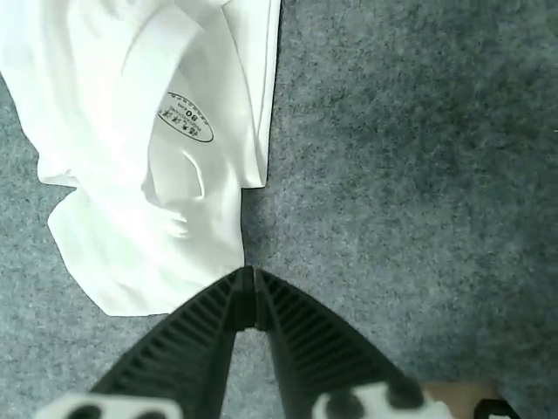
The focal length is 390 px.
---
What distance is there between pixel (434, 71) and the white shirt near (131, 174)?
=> 150mm
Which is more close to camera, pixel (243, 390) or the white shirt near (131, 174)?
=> The white shirt near (131, 174)
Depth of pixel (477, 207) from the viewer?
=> 199mm
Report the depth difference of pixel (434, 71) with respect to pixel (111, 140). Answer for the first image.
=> 40mm
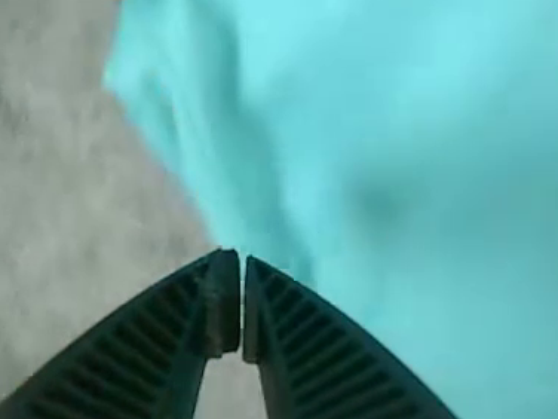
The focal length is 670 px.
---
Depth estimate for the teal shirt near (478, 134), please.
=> 169mm
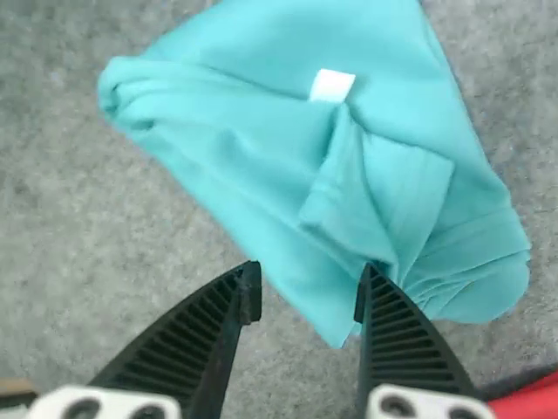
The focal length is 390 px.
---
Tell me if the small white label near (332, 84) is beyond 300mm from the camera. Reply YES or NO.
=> NO
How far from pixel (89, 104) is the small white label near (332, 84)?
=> 107mm
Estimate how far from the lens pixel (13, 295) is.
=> 200mm
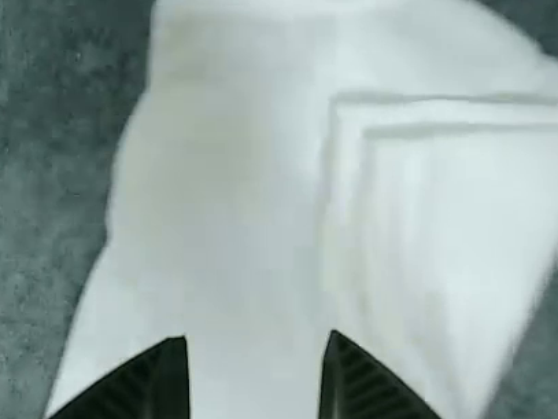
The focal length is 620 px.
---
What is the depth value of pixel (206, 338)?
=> 217mm
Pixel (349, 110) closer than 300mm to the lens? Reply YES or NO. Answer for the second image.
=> YES
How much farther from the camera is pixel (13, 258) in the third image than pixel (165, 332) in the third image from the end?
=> 85mm
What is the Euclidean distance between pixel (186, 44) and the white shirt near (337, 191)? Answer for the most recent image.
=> 70mm
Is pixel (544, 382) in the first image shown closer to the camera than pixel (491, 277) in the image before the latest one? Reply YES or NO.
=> NO
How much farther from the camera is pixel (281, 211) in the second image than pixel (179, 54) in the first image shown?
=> 30mm
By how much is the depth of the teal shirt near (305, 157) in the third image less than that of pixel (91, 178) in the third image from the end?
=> 41mm
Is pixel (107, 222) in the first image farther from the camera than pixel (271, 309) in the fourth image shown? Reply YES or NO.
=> NO
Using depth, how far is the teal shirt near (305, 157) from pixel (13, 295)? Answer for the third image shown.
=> 167mm
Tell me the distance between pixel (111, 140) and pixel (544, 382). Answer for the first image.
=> 241mm
